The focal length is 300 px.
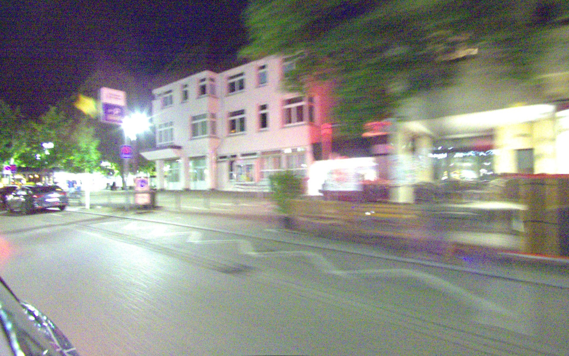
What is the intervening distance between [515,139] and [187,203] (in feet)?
57.6

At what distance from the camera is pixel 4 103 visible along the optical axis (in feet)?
80.0

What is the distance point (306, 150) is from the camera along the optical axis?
23.0m

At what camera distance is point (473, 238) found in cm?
681

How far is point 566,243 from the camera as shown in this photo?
4.45 metres

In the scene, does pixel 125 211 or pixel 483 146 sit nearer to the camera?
pixel 483 146

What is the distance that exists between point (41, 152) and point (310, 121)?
63.4ft

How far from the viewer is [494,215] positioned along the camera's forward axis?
28.0ft

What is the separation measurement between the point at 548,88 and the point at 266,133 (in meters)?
18.9

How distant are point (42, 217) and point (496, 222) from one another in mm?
18946

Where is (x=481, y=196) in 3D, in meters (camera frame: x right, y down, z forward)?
(7.86, 0.74, 11.57)

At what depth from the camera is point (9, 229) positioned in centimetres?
1041

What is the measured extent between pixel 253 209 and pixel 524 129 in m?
11.7

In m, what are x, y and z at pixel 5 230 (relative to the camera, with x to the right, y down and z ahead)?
(-9.43, 1.80, 10.16)

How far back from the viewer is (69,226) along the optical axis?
11044 millimetres

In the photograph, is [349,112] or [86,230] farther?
[86,230]

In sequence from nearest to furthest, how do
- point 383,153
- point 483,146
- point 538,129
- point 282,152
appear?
point 538,129 → point 483,146 → point 383,153 → point 282,152

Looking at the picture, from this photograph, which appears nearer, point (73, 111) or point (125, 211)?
point (125, 211)

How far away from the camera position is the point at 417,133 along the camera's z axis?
37.8 ft

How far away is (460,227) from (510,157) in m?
6.08

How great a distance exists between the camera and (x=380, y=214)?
630cm

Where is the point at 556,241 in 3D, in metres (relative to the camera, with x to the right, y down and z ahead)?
(4.26, 0.96, 4.55)

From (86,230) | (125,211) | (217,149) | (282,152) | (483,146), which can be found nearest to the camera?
(86,230)
